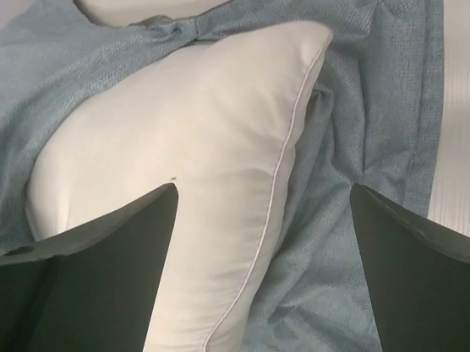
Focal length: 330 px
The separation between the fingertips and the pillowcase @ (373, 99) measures 19.1 centimetres.
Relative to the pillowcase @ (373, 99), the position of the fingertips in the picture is lower.
